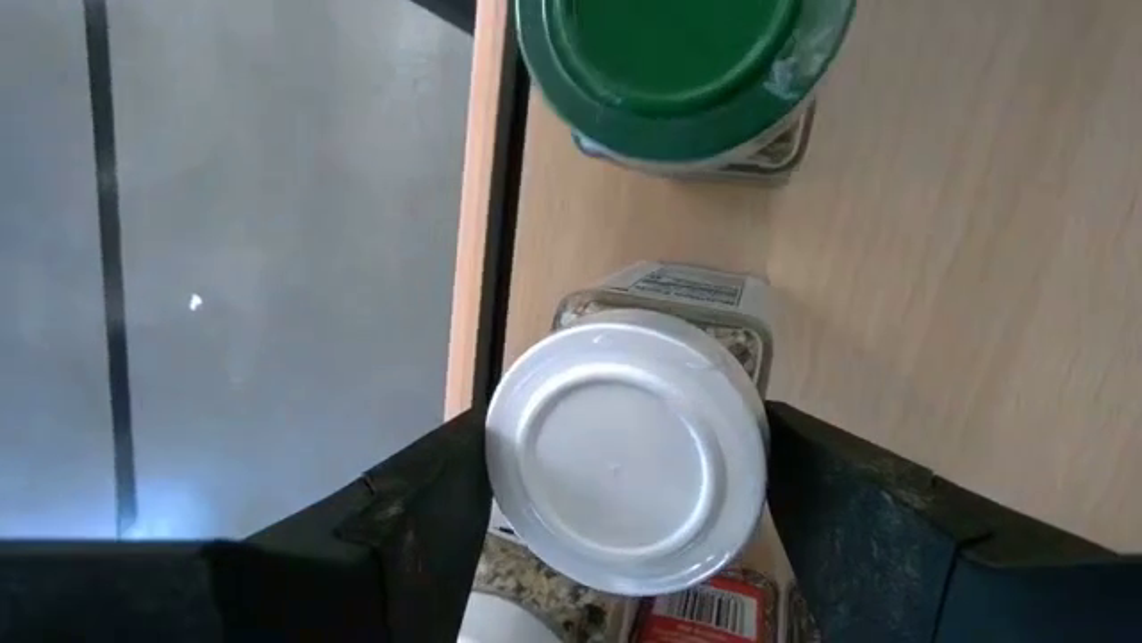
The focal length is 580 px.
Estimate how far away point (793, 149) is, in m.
0.156
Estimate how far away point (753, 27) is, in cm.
6.7
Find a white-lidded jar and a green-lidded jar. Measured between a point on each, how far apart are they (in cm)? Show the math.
White-lidded jar: at (628, 429), depth ~ 8.3 cm
Green-lidded jar: at (675, 79), depth ~ 7.2 cm
Difference across the image ~ 4.6 cm
Depth difference = 8.3 - 7.2 = 1.1 cm
Straight-line distance = sqrt(difference across the image**2 + depth difference**2) = sqrt(4.6**2 + 1.1**2) = 4.7 cm
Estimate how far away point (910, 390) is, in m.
0.166
